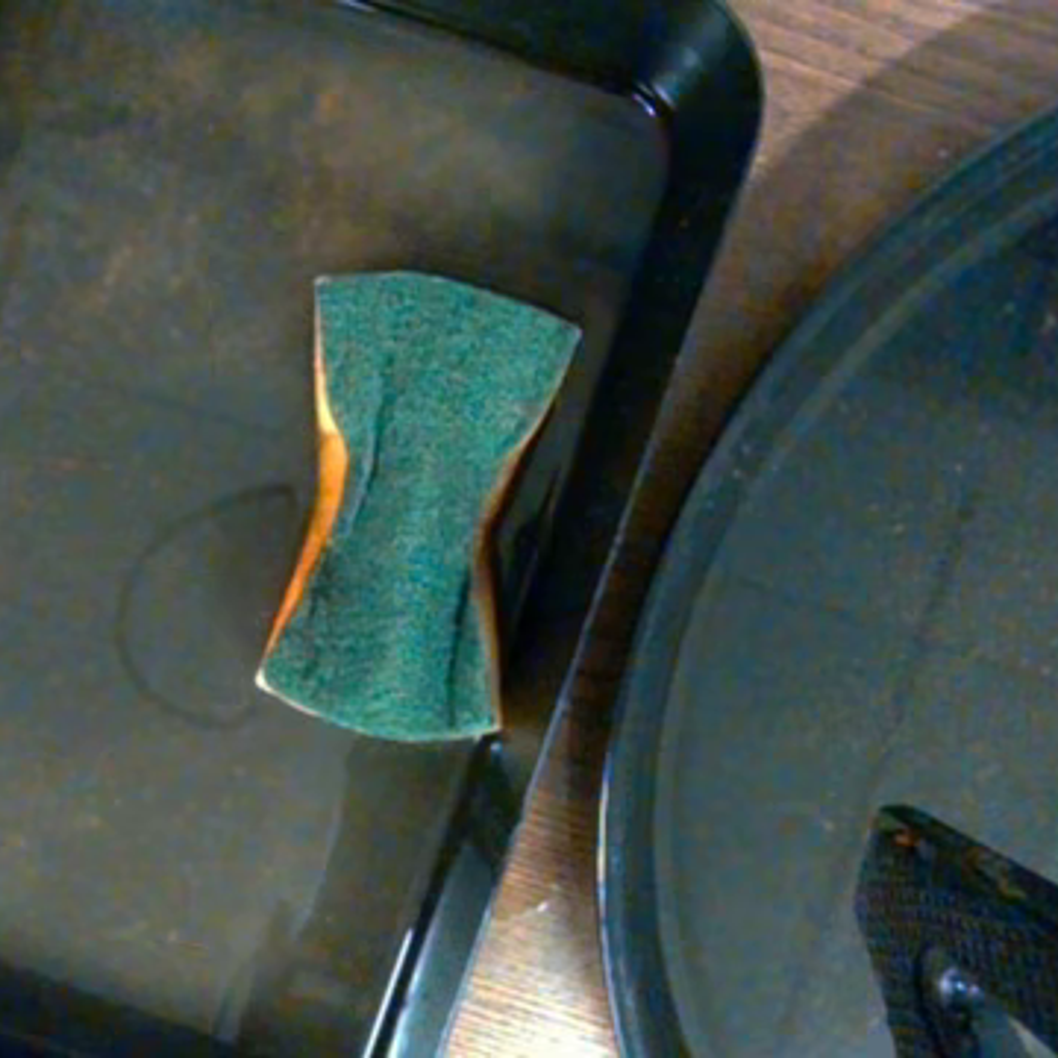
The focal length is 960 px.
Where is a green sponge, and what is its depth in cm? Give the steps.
Location: (412, 501)
Edge pixels: (360, 732), (454, 280)
Span in the image = √((454 - 360)² + (732 - 280)²) = 462 px
True span ≈ 9.4 cm
Distance = focal length · true span / span in the image = 960 · 9.4 / 462 = 19.5 cm
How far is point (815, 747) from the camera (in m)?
0.222
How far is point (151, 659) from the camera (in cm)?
22.5
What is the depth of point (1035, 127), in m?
0.200
